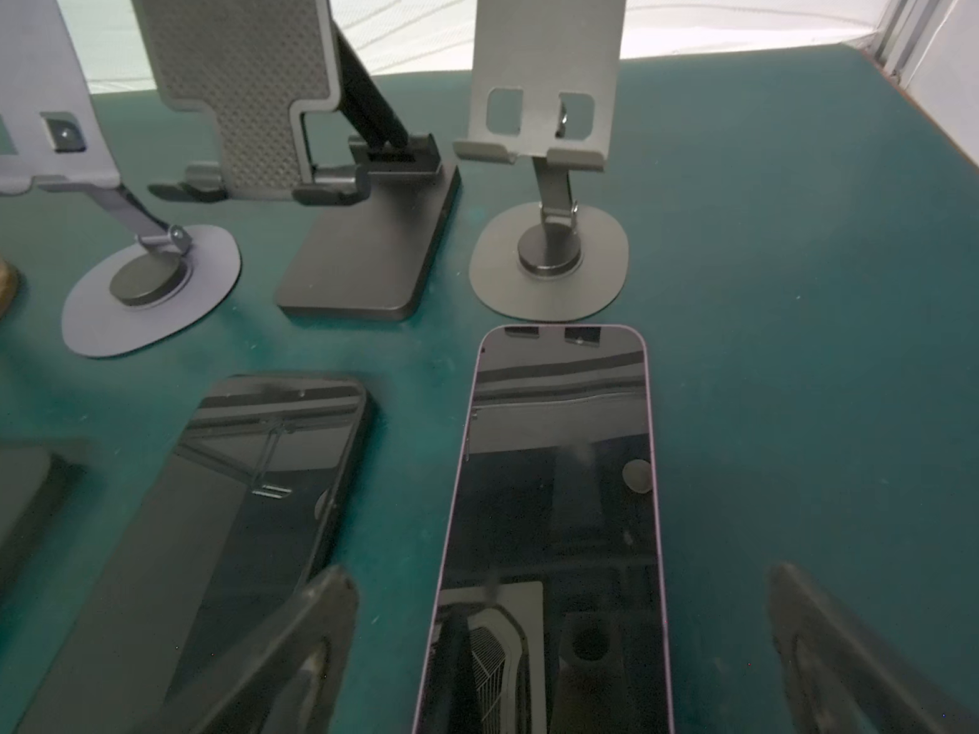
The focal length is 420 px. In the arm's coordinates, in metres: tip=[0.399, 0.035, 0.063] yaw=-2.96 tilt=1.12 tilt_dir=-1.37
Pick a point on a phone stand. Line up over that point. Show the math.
Phone stand: at (551, 251)
Where the gripper would land: (549, 627)
Error right in the image ~ 0.001 m
Error up in the image ~ 0.161 m
Image right, in the arm's axes = (cos(yaw), sin(yaw)) = (cos(-2.96), sin(-2.96)) = (-0.984, -0.181)
Image up, in the arm's axes = (-sin(yaw), cos(yaw)) = (0.181, -0.984)
Move = error right * image right + error up * image up = 0.001 * (-0.984, -0.181) + 0.161 * (0.181, -0.984) = (0.028, -0.159) m
Target = tip + move = (0.399, 0.035) + (0.028, -0.159) = (0.427, -0.124) m
Length of the move = sqrt(0.028**2 + (-0.159)**2) = 0.161 m
Lined up before moving (within 0.02 m)? 0.161 >= 0.02, so no
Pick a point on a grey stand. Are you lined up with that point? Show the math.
Grey stand: at (252, 56)
Where the gripper would land: (549, 627)
Error right in the image ~ -0.102 m
Error up in the image ~ 0.148 m
Image right, in the arm's axes = (cos(yaw), sin(yaw)) = (cos(-2.96), sin(-2.96)) = (-0.984, -0.181)
Image up, in the arm's axes = (-sin(yaw), cos(yaw)) = (0.181, -0.984)
Move = error right * image right + error up * image up = -0.102 * (-0.984, -0.181) + 0.148 * (0.181, -0.984) = (0.127, -0.127) m
Target = tip + move = (0.399, 0.035) + (0.127, -0.127) = (0.526, -0.092) m
Length of the move = sqrt(0.127**2 + (-0.127)**2) = 0.180 m
Lined up (within 0.02 m)? 0.180 >= 0.02, so no
